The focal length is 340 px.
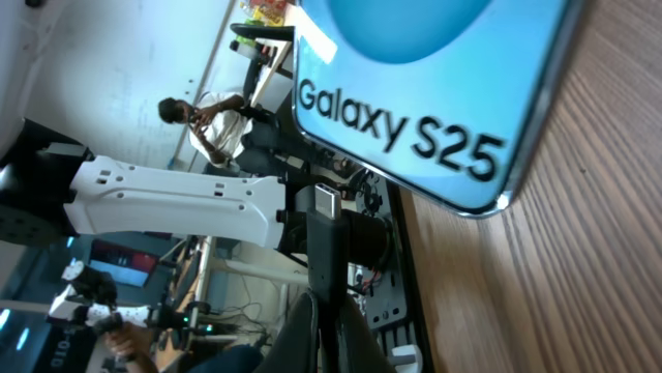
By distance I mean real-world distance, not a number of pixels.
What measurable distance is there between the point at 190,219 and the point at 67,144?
134 mm

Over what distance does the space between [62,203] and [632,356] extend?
43.9 cm

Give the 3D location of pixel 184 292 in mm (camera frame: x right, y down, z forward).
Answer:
(-721, 539, 1680)

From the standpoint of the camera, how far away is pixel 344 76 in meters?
0.081

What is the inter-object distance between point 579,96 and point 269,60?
2.019 metres

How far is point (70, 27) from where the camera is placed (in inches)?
101.23

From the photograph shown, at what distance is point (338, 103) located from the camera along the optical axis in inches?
3.35

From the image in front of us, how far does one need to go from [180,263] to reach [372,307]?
6.705 feet

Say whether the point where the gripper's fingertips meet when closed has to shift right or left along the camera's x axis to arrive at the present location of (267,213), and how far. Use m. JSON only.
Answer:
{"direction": "left", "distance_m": 0.060}

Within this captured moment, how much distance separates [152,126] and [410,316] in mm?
3520

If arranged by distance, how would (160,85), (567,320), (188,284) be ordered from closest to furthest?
(567,320) → (188,284) → (160,85)

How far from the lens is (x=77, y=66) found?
110.86 inches

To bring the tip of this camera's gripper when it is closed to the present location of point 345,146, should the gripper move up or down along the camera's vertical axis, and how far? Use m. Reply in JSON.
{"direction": "up", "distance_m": 0.045}

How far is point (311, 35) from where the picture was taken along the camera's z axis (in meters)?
0.088

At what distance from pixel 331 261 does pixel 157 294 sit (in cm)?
257.1

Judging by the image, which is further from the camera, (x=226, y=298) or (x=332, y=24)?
(x=226, y=298)

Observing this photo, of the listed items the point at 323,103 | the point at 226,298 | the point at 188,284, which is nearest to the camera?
the point at 323,103

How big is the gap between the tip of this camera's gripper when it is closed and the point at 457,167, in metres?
0.055

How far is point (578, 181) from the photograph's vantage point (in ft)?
0.879

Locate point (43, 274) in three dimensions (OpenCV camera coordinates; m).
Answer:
(-2.700, 0.842, 3.157)

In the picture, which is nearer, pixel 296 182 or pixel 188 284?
pixel 296 182

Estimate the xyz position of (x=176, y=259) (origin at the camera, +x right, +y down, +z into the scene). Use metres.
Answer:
(-1.041, 0.509, 2.296)

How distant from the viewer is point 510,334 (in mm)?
280

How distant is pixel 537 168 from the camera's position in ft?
0.990

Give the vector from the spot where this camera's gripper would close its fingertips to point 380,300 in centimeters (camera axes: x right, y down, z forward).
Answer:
(6.2, 10.1, 29.9)

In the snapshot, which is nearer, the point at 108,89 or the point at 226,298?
the point at 226,298

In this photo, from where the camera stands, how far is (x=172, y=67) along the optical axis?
2782 millimetres
